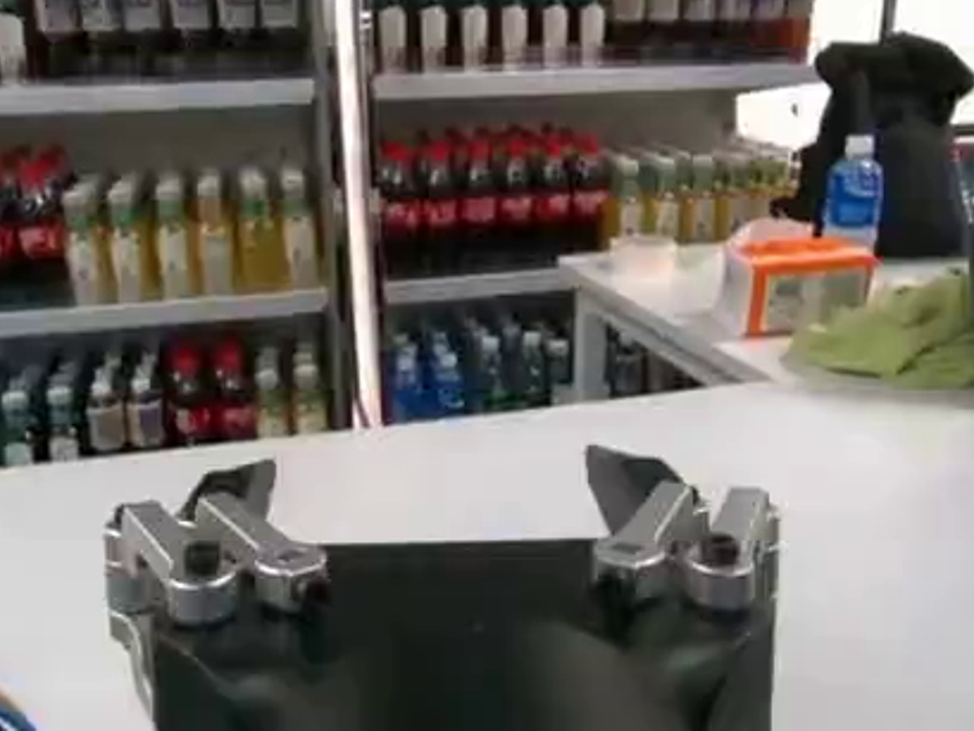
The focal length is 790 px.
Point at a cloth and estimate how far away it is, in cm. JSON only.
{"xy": [908, 339], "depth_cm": 72.7}
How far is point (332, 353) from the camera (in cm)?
138.0
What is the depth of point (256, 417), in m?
1.421
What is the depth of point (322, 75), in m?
1.204
